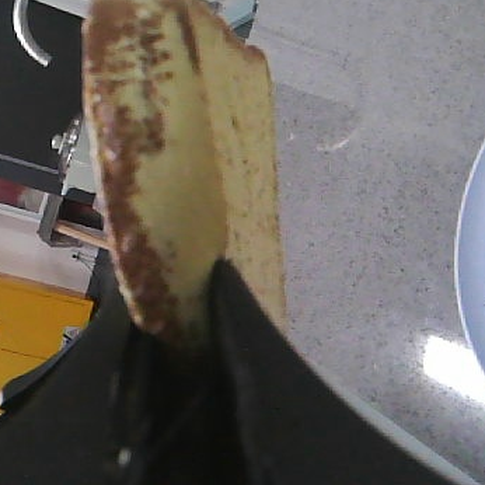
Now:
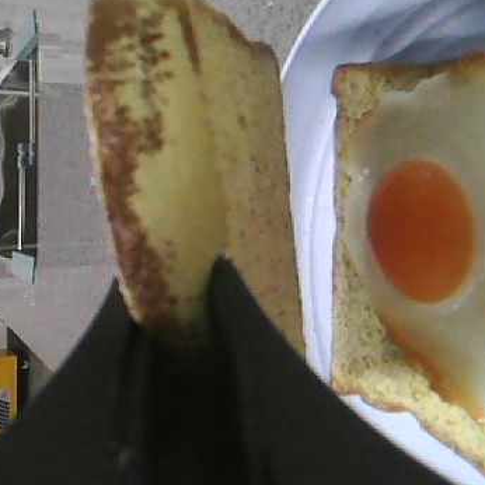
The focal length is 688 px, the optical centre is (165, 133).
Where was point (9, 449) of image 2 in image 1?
on the gripper
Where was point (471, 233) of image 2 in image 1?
out of view
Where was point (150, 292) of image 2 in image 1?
moved
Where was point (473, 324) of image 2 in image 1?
out of view
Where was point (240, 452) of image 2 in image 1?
on the gripper
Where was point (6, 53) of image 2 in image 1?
hidden
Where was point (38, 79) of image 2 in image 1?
hidden
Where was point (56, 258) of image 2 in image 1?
hidden
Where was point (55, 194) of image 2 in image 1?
hidden
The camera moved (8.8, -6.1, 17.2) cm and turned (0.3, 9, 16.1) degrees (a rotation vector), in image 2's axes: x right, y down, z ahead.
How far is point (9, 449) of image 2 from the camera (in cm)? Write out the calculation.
Match in image 1: it moves with the camera, so can't triangulate
Estimated depth: about 6.7 cm
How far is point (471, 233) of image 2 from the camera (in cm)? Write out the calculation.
Match in image 1: out of view, so can't triangulate
Estimated depth: about 17.6 cm
